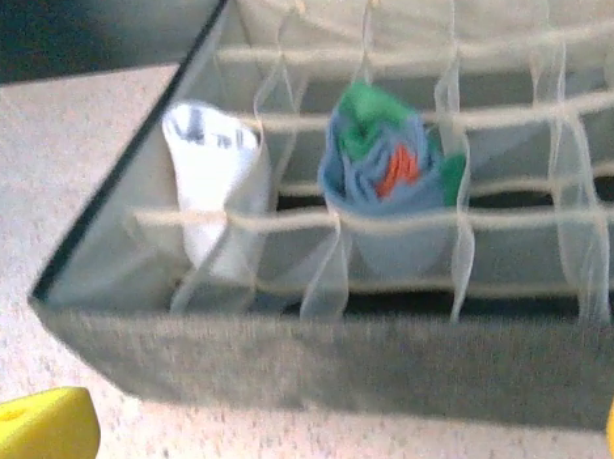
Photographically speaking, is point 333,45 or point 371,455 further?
point 333,45

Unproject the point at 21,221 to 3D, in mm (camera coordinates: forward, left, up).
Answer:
(448, 241, 7)

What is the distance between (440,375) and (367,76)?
224 millimetres

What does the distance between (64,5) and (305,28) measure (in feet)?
0.947

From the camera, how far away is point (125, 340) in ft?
0.762

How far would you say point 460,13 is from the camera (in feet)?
1.243

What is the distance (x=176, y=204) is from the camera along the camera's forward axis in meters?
0.322

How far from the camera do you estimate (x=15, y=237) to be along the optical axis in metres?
0.436

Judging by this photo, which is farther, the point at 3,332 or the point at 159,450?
the point at 3,332

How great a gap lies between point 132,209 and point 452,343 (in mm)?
189

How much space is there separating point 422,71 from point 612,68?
13.0 centimetres

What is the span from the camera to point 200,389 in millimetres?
265

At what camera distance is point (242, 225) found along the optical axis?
0.920ft

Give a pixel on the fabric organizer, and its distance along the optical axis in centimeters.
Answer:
[355, 369], 22.1 centimeters

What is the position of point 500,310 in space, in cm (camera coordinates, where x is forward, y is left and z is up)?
(28.9, -11.2, -4.7)

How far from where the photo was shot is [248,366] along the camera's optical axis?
23.5 centimetres

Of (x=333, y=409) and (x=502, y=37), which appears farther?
(x=502, y=37)

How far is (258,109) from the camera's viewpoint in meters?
0.347
